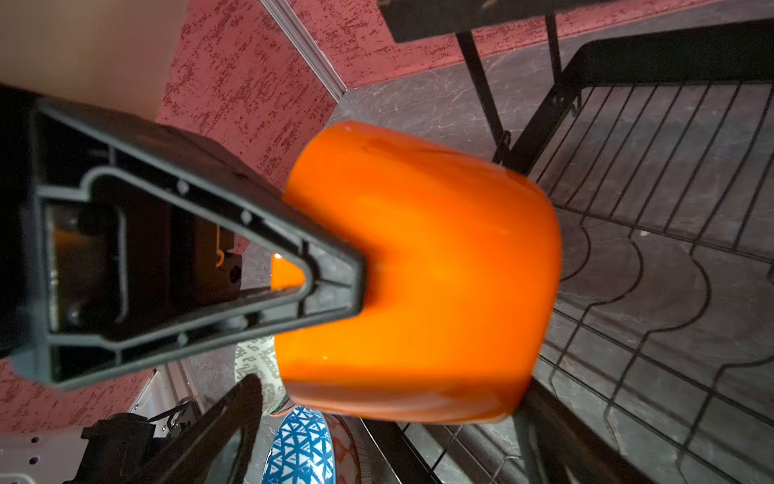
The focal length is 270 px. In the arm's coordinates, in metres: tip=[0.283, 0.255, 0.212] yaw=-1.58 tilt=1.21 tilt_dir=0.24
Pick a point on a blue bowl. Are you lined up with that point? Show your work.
Blue bowl: at (299, 462)
Going straight down, the gripper lands at: (379, 390)
Offset right in the picture ≈ -0.202 m
Offset up in the picture ≈ -0.018 m
Picture right, in the arm's axes = (cos(yaw), sin(yaw)) = (cos(-1.58), sin(-1.58)) = (-0.009, -1.000)
Picture up, in the arm's axes = (-sin(yaw), cos(yaw)) = (1.000, -0.009)
Move = offset right · picture right + offset up · picture up = -0.202 · (-0.009, -1.000) + (-0.018) · (1.000, -0.009) = (-0.016, 0.202) m
Target = tip + move = (0.283, 0.255) + (-0.016, 0.202) = (0.267, 0.457) m
Distance to move = √((-0.016)² + 0.202²) = 0.203 m
Lined up (within 0.02 m)? 0.203 ≥ 0.02, so no
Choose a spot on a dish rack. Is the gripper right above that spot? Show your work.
Dish rack: at (651, 168)
Going straight down, the gripper lands at: (379, 390)
Offset right in the picture ≈ 0.177 m
Offset up in the picture ≈ 0.176 m
Picture right, in the arm's axes = (cos(yaw), sin(yaw)) = (cos(-1.58), sin(-1.58)) = (-0.009, -1.000)
Picture up, in the arm's axes = (-sin(yaw), cos(yaw)) = (1.000, -0.009)
Move = offset right · picture right + offset up · picture up = 0.177 · (-0.009, -1.000) + 0.176 · (1.000, -0.009) = (0.174, -0.179) m
Target = tip + move = (0.283, 0.255) + (0.174, -0.179) = (0.457, 0.076) m
Distance to move = √(0.174² + (-0.179)²) = 0.250 m
Lined up (within 0.02 m)? 0.250 ≥ 0.02, so no
